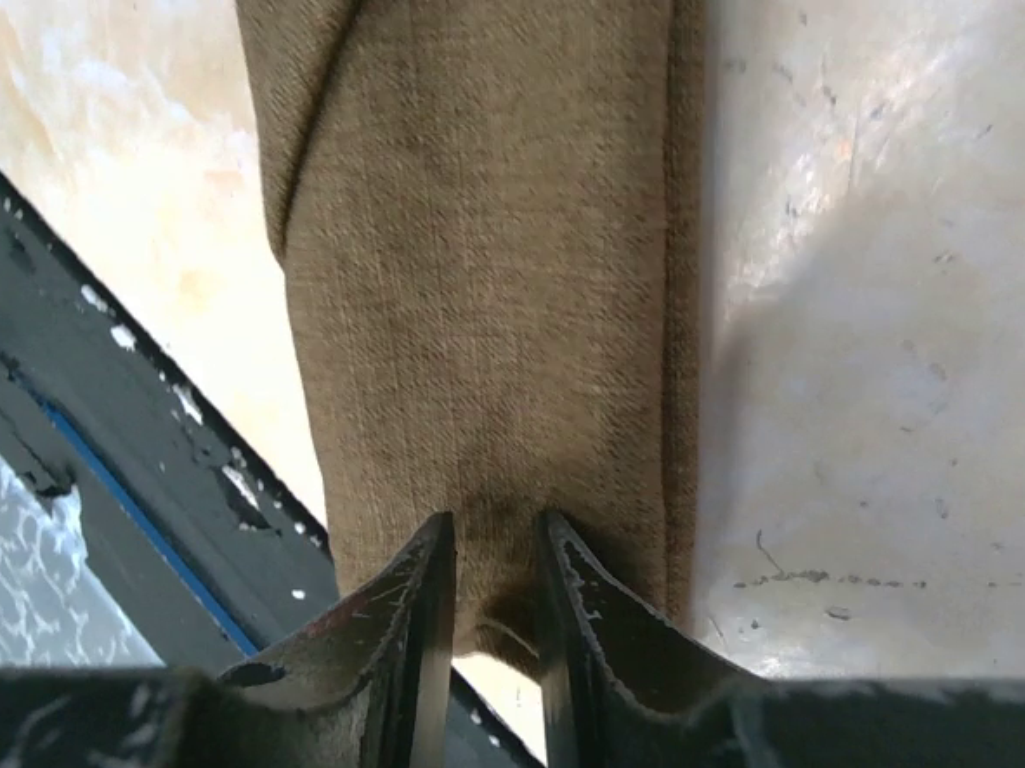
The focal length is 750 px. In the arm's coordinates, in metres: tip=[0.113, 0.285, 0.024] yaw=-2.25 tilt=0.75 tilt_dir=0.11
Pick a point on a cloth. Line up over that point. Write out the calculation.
Cloth: pixel (481, 122)
Going straight down, the gripper lands at: (514, 510)
Offset right in the picture ≈ -0.010 m
Offset up in the picture ≈ 0.074 m
Picture right, in the arm's axes = (cos(yaw), sin(yaw)) = (cos(-2.25), sin(-2.25)) = (-0.628, -0.778)
Picture up, in the arm's axes = (-sin(yaw), cos(yaw)) = (0.778, -0.628)
Move = offset right × picture right + offset up × picture up = -0.010 × (-0.628, -0.778) + 0.074 × (0.778, -0.628) = (0.064, -0.039) m
New position = tip + move = (0.113, 0.285) + (0.064, -0.039) = (0.177, 0.246) m
Distance to move = √(0.064² + (-0.039)²) = 0.075 m
Lined up before moving (within 0.02 m)? 0.075 ≥ 0.02, so no
